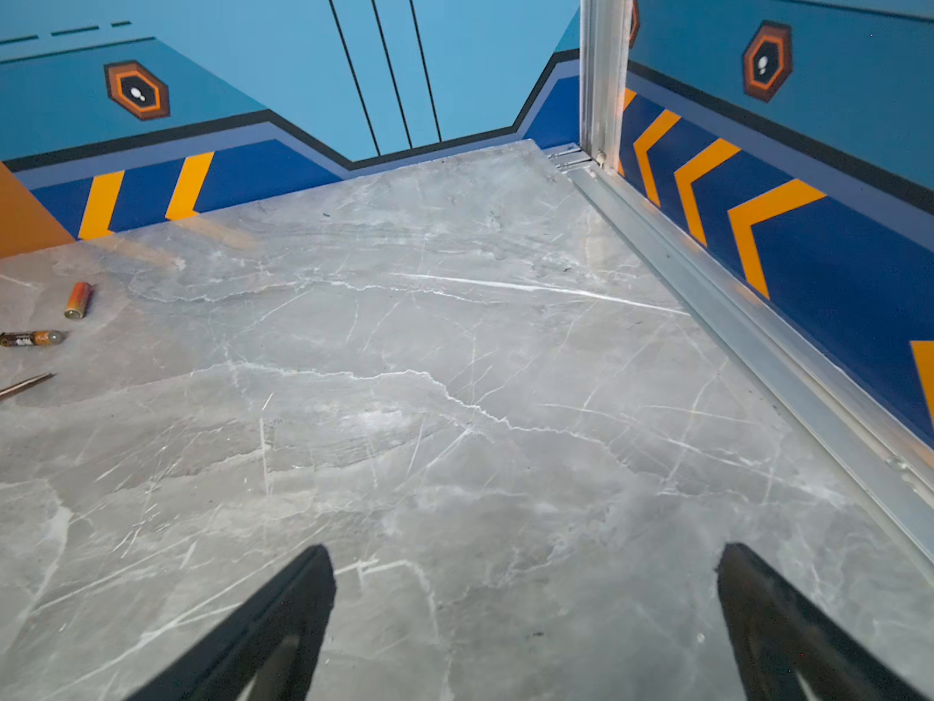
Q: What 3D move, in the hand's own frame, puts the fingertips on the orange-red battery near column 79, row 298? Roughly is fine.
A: 36 centimetres to the left, 3 centimetres down, 25 centimetres forward
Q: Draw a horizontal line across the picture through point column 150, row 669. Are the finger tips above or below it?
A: above
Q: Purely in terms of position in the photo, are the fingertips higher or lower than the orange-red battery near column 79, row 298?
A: lower
